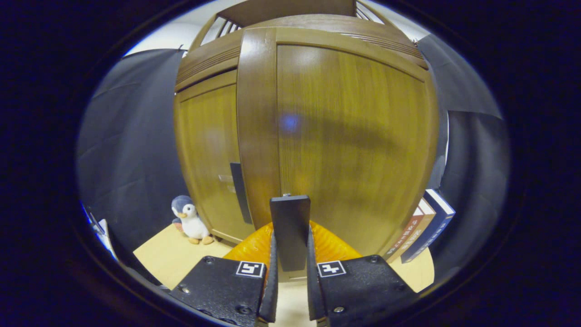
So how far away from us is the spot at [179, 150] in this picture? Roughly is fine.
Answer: 12 inches.
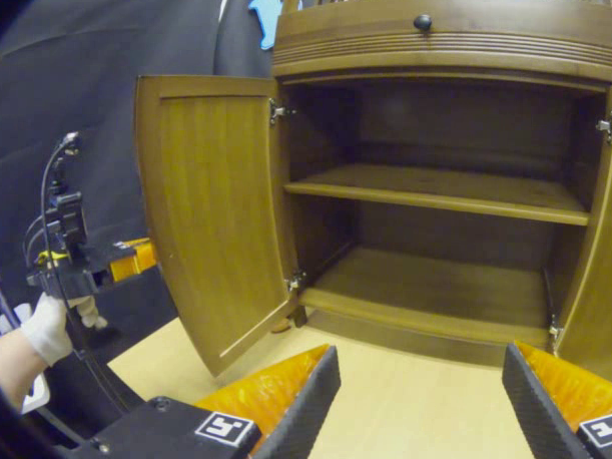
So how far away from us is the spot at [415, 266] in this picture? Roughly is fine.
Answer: 31 inches.
